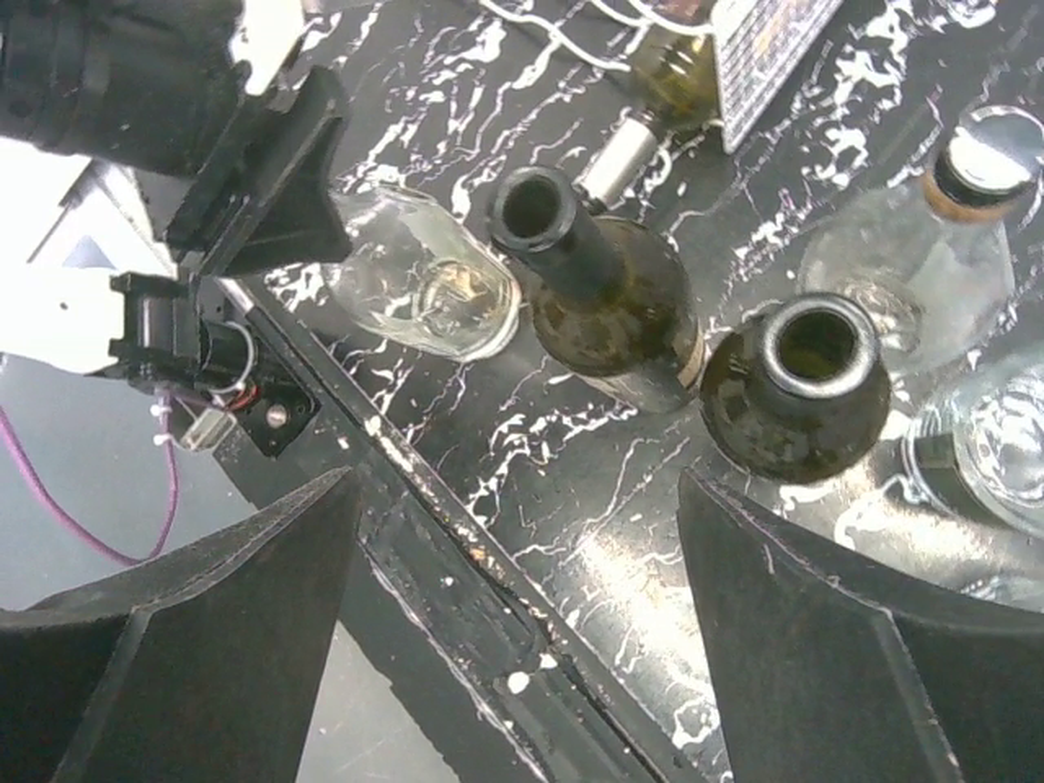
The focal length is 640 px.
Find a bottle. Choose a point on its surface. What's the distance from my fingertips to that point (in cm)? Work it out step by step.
Where the fingertips would meet: at (516, 483), depth ≈ 14.9 cm
Bottle: at (614, 305), depth ≈ 26.2 cm
Forward = object depth − fingertip depth = 26.2 − 14.9 = 11.3 cm
Right of the fingertips ≈ 3.9 cm
Down from the fingertips ≈ -5.7 cm
Distance = √(forward² + right² + down²) = √(11.3² + 3.9² + (-5.7)²) = 13.2 cm
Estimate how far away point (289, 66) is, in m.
0.216
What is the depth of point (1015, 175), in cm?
18.5
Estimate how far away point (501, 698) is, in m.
0.477
